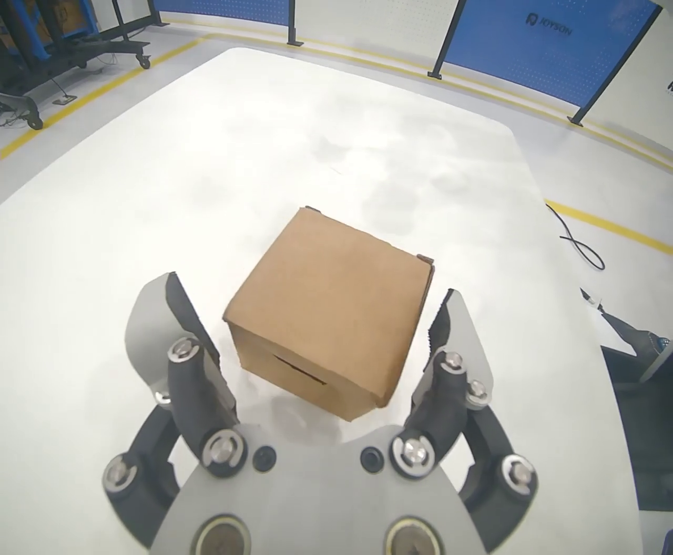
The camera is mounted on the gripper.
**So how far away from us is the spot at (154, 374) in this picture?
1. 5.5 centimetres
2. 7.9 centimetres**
2

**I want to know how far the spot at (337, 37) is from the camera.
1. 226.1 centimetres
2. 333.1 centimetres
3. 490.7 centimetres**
1

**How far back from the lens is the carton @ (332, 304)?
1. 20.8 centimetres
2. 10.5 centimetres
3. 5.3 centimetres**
2

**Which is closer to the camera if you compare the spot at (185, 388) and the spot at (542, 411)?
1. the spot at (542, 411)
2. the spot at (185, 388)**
2

